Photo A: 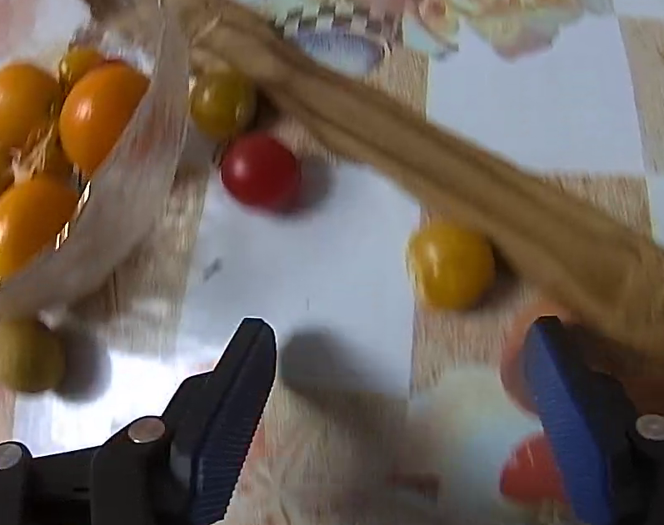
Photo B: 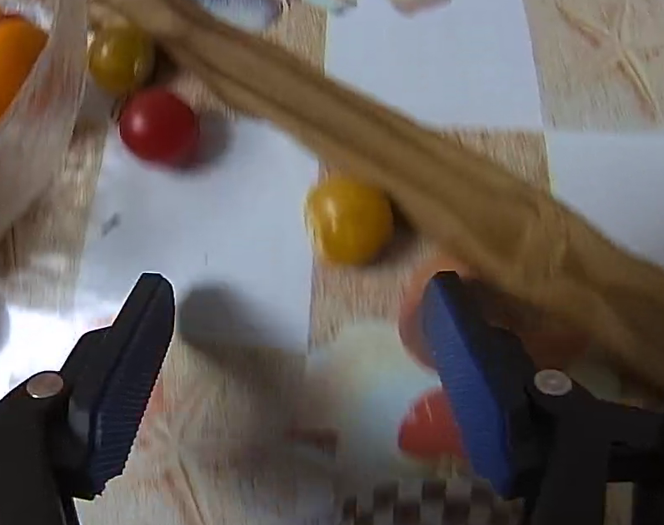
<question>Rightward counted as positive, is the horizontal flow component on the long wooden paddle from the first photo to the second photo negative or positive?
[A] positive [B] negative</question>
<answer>[B] negative</answer>
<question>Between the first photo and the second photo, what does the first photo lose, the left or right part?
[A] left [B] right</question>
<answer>[B] right</answer>
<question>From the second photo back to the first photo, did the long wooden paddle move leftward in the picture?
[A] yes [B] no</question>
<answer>[B] no</answer>
